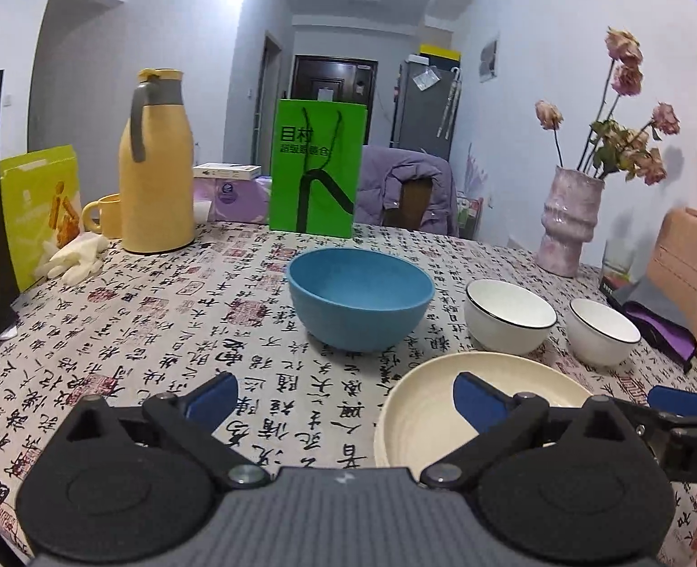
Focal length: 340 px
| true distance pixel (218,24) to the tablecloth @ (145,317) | 3080 mm |
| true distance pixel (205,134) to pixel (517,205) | 2541 mm |
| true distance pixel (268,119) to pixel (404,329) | 4447 mm |
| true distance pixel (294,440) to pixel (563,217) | 710 mm |
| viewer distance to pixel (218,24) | 2161 mm |
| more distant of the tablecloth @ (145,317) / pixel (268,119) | pixel (268,119) |
